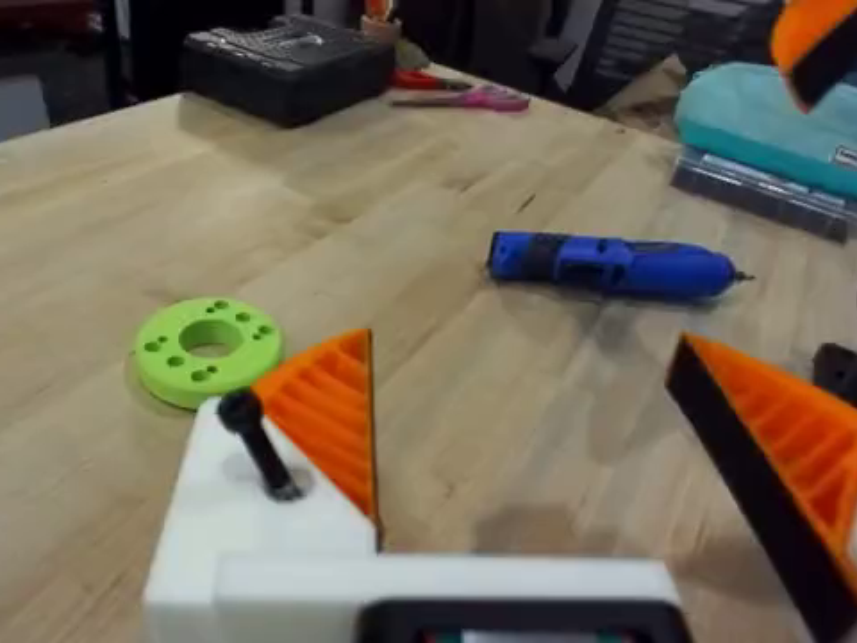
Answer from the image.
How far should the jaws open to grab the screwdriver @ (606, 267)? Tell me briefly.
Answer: The width of the screwdriver @ (606, 267) is 4.6 centimetres.
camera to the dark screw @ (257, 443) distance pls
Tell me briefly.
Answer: The camera is separated from the dark screw @ (257, 443) by 12.7 centimetres.
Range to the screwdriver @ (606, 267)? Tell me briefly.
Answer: From where the picture was taken, the screwdriver @ (606, 267) is about 52.0 centimetres away.
